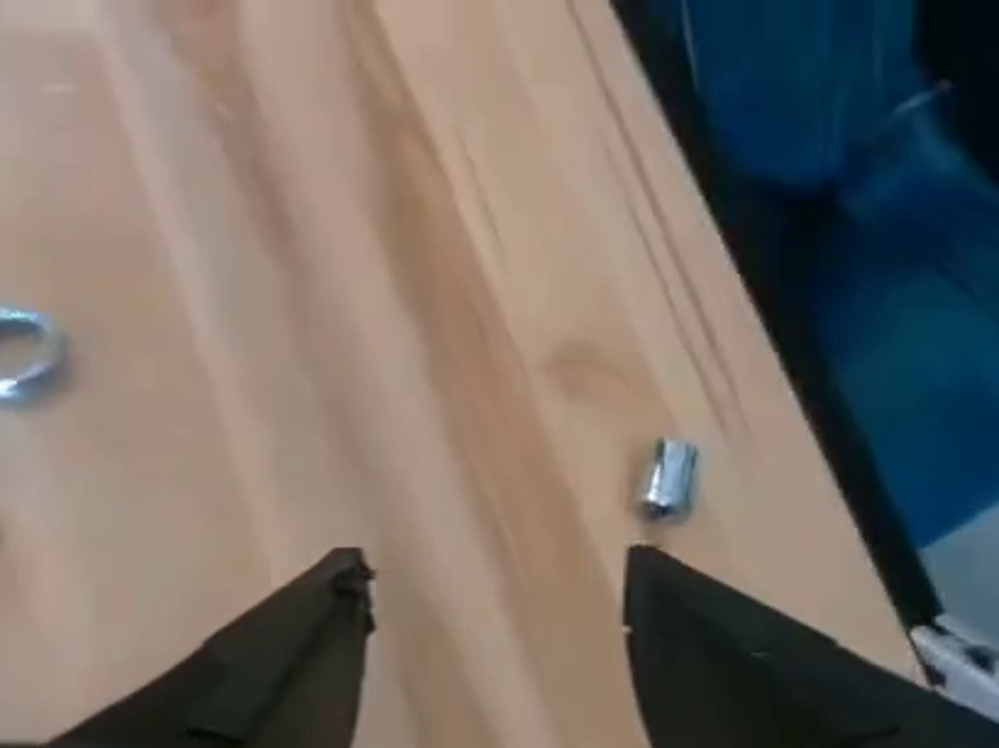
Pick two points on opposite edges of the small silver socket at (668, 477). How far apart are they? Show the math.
True span ≈ 2.4 cm
Opposite edges: (668, 438), (668, 517)
Apparent span = 517 - 438 = 79 px
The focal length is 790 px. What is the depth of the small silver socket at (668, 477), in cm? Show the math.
Distance from the camera = focal length · true span / apparent span = 790 · 2.4 / 79 = 24.0 cm
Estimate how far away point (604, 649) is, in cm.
21.4
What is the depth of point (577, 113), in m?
0.269
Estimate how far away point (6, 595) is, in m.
0.171
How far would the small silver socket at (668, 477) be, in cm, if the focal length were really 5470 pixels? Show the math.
Distance from the camera = focal length · true span / apparent span = 5470 · 2.4 / 79 = 166.2 cm
